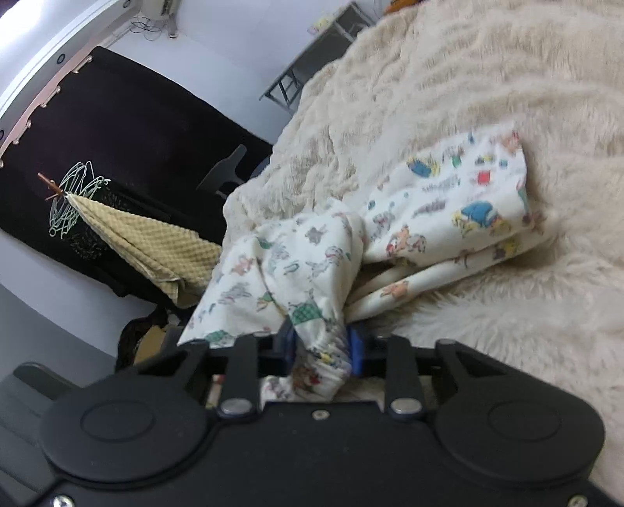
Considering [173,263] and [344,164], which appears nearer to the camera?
[344,164]

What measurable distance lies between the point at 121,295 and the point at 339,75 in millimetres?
1568

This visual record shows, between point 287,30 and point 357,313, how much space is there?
91.14 inches

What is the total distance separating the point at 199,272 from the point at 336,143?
3.435 feet

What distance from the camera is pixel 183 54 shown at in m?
1.900

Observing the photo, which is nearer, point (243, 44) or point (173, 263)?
point (173, 263)

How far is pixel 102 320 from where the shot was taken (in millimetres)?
1558

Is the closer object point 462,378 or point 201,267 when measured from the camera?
point 462,378

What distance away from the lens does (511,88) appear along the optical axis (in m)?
0.160

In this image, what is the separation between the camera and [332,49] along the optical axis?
60.78 inches

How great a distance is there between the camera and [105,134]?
139.6cm

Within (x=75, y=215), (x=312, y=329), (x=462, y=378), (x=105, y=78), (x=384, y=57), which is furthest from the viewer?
(x=105, y=78)

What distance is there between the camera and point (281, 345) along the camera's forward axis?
0.098 metres

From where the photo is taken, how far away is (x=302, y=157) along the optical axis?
67.9cm

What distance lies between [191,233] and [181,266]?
0.188 meters

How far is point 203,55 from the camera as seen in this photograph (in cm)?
199.1

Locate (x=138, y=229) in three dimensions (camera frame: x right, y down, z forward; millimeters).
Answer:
(-925, -138, 1252)

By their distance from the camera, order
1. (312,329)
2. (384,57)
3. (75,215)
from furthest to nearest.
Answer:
(75,215), (384,57), (312,329)

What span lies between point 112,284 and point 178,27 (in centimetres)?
237.2

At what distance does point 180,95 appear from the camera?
71.34 inches

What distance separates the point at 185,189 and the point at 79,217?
69.0cm

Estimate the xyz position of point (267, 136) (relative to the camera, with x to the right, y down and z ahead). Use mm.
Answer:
(-440, -974, 2188)

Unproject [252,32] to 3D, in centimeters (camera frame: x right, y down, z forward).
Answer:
(-55.6, -179.2, 176.4)
